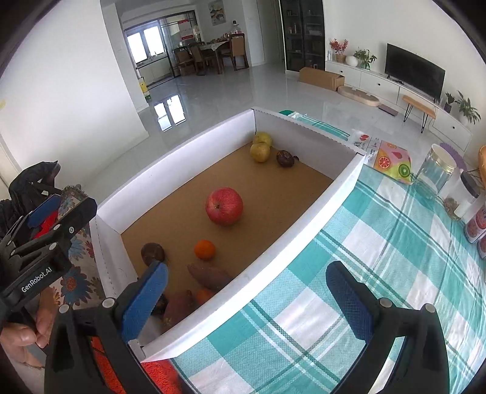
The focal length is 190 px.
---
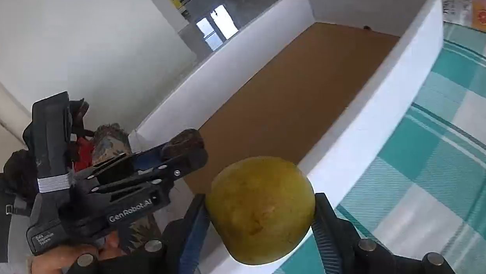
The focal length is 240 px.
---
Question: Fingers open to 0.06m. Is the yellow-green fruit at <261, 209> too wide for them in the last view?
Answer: no

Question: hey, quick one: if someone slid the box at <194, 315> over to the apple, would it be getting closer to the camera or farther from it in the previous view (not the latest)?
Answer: farther

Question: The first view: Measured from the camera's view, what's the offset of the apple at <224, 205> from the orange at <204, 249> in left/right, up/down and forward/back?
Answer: right: 0.033m, up: 0.074m, forward: 0.012m

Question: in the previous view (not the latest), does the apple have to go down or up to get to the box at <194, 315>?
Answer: down

